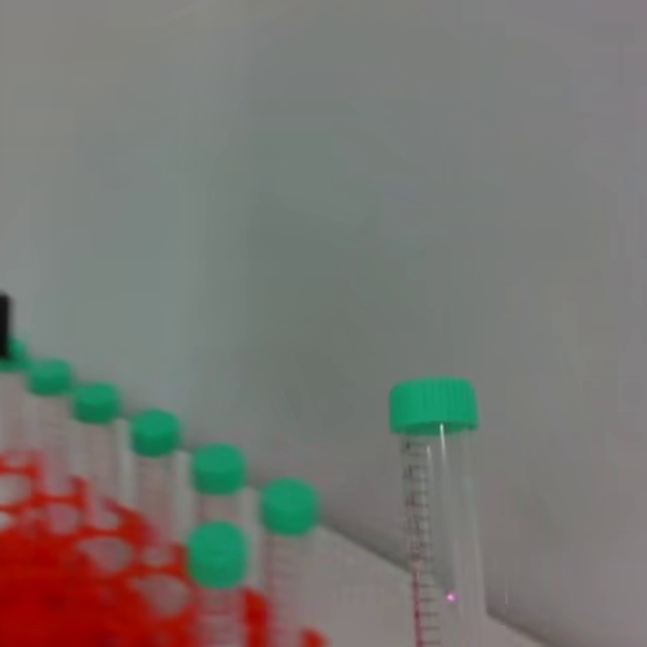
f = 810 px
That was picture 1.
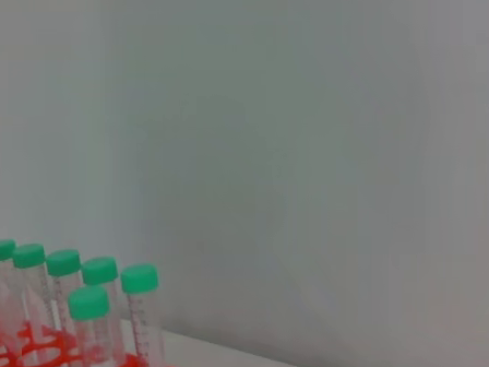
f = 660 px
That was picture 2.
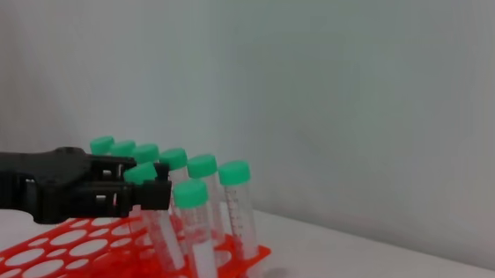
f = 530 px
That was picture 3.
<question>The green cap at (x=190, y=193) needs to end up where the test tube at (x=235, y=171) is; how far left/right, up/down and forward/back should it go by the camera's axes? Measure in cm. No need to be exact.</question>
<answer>right 3; up 1; forward 3</answer>
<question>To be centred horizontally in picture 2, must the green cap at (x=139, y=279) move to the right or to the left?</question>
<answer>right</answer>
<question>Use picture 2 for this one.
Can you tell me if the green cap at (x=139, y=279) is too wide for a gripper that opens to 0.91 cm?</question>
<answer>yes</answer>
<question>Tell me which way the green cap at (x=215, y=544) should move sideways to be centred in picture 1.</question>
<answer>right</answer>
